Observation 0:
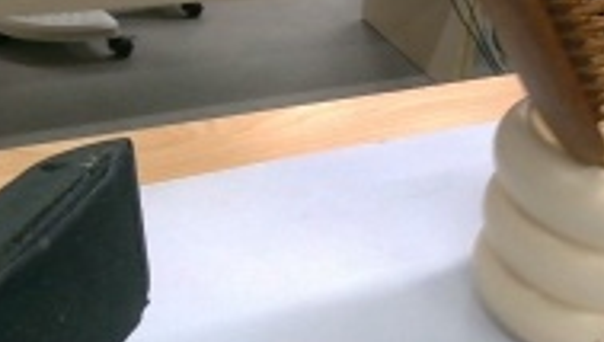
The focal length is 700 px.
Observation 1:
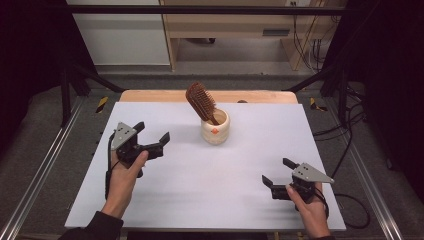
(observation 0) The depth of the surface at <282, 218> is 391 mm.
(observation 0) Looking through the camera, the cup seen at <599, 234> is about 261 mm away.
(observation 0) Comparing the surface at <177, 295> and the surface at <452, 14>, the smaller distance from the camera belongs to the surface at <177, 295>.
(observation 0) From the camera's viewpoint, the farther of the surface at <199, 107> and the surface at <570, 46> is the surface at <199, 107>.
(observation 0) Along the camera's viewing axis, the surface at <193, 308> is 334 mm out.
